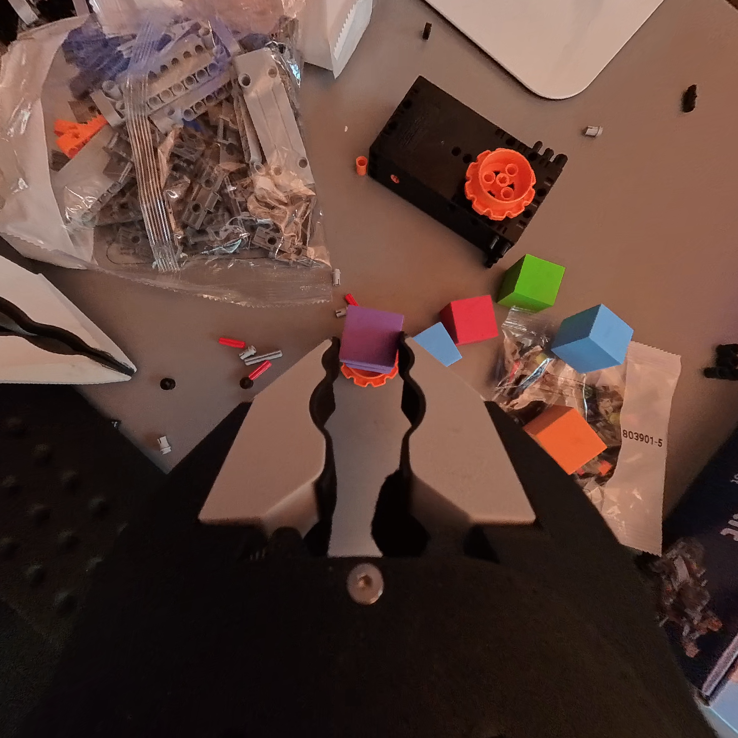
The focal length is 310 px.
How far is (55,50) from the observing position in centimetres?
17.3

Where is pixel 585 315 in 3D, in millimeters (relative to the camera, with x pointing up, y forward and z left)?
(30, 177, -124)

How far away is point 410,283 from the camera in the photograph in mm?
206

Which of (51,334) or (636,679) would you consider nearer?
(636,679)

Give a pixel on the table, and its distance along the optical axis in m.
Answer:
(623,207), 0.213 m

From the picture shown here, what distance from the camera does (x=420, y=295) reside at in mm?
206

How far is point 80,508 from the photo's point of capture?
0.553ft

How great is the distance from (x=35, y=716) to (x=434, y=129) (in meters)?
0.252

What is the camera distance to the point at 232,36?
184 mm

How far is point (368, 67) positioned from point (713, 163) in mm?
250

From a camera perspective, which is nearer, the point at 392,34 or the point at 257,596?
the point at 257,596

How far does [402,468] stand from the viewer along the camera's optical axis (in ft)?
0.260

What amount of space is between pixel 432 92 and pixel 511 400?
0.194m

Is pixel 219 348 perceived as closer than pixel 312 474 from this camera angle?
No

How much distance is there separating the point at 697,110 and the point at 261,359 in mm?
347

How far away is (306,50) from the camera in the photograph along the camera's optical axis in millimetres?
196

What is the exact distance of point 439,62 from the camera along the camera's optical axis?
214 mm

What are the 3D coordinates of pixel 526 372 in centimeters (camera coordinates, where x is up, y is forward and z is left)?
(-0.2, 19.3, -9.8)
